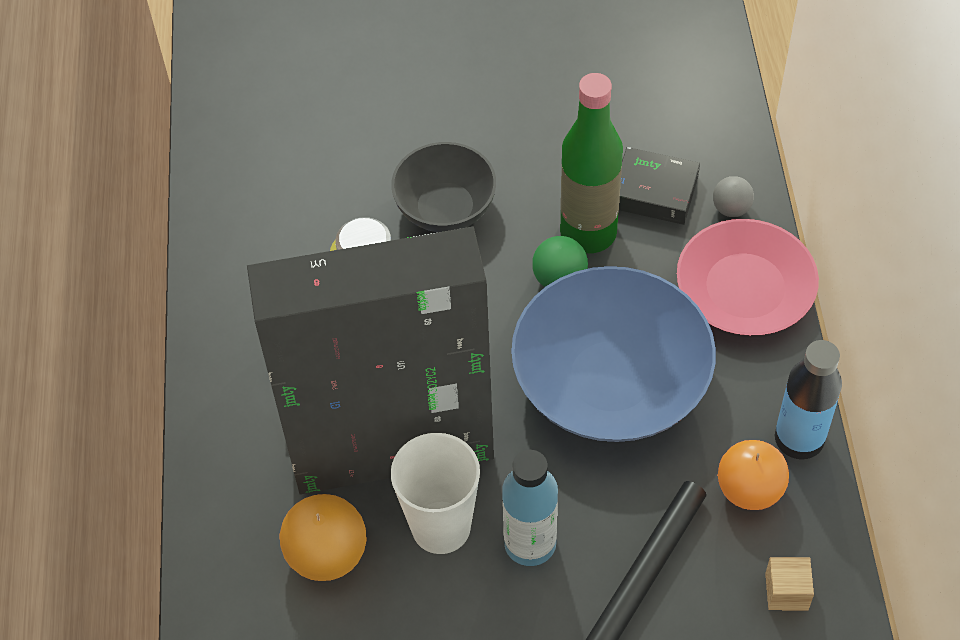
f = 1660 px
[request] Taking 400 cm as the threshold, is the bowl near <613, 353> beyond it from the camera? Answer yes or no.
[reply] No
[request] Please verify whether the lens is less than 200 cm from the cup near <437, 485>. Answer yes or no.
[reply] Yes
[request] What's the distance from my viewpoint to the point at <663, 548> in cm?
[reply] 152 cm.
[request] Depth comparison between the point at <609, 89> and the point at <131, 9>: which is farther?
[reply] The point at <131, 9> is more distant.
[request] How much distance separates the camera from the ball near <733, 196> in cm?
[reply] Approximately 172 cm.
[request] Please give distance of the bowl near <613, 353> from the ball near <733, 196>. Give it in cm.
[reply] The distance is about 22 cm.
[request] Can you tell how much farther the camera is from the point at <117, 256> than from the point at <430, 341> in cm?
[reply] 72 cm farther.
